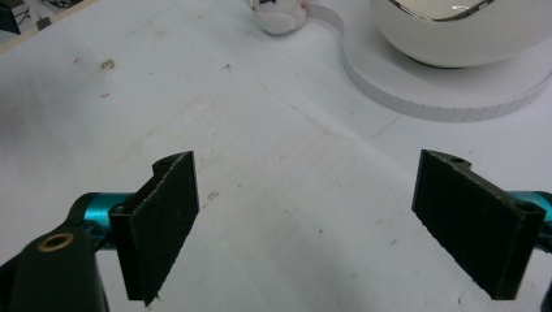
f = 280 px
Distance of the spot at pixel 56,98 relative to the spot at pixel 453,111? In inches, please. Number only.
15.4

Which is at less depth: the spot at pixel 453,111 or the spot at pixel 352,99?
spot at pixel 453,111

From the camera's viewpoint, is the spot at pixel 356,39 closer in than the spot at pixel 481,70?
No

